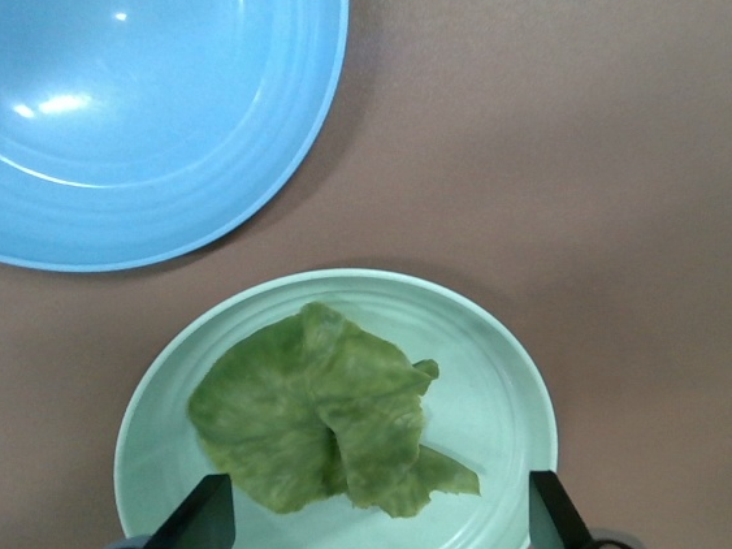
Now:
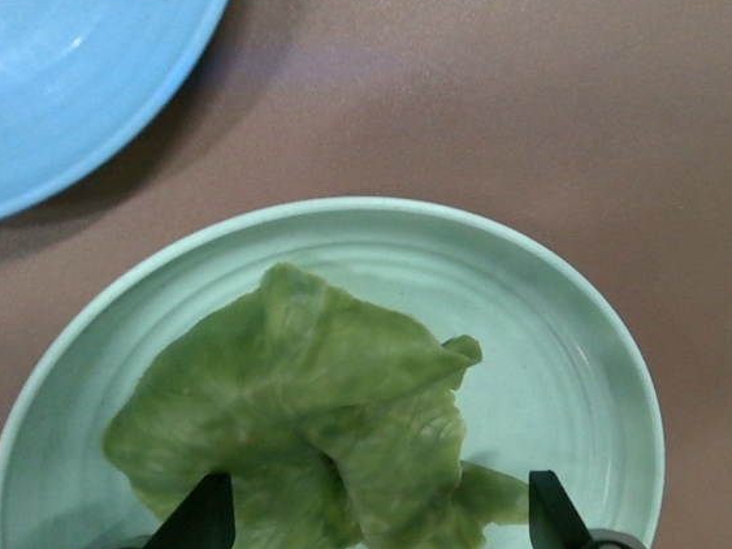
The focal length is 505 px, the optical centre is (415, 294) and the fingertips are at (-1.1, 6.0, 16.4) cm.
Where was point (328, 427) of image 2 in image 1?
[334, 411]
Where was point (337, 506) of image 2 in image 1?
[332, 464]
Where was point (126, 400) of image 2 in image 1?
[204, 375]
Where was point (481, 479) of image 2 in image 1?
[432, 458]
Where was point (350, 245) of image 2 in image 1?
[361, 293]
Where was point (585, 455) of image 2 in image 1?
[507, 452]
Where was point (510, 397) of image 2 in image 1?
[459, 404]
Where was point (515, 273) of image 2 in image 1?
[469, 323]
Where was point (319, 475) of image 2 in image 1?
[324, 442]
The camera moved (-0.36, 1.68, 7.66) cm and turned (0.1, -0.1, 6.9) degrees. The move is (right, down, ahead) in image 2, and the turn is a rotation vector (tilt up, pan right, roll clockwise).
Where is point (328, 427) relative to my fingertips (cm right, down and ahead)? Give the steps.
Same point in image 1: (334, 411)
Lens distortion: small, but the parallax is too slight for a reliable depth
Depth ≈ 14.2 cm
Right of the camera = (x - centre x) * depth / focal length = (328 - 415) * 14.2 / 505 = -2.4 cm
Down from the camera = (y - centre y) * depth / focal length = (427 - 294) * 14.2 / 505 = 3.7 cm
From the fingertips = (right, down, depth) - fingertips = (-2.4, 3.7, 14.2) - (-1.1, 6.0, 16.4) = (-1.3, -2.3, -2.2) cm
Between the fingers? no
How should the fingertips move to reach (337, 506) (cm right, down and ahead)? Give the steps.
Same point in image 1: (332, 464)
Lens distortion: small
Corrected for the turn = (332, 464) rotated by (-0.1, 0.1, -6.9) degrees = (354, 474)
Shift in y = 474 - 506 = -32 px
Pixels from centre = 474 - 294 = 180 px
Depth = (focal length * move down - pixels from centre * move ahead) / shift = (505 * 1.68 - 180 * 7.66) / (-32) = (848.4 - 1378.8) / (-32) = -530.4 / (-32) = 16.6 cm
Right of the camera = (x - centre x) * depth / focal length = (337 - 415) * 16.6 / 505 = -2.6 cm
Down from the camera = (y - centre y) * depth / focal length = (506 - 294) * 16.6 / 505 = 7.0 cm
From the fingertips = (right, down, depth) - fingertips = (-2.6, 7.0, 16.6) - (-1.1, 6.0, 16.4) = (-1.5, 1.0, 0.2) cm
Between the fingers? maybe
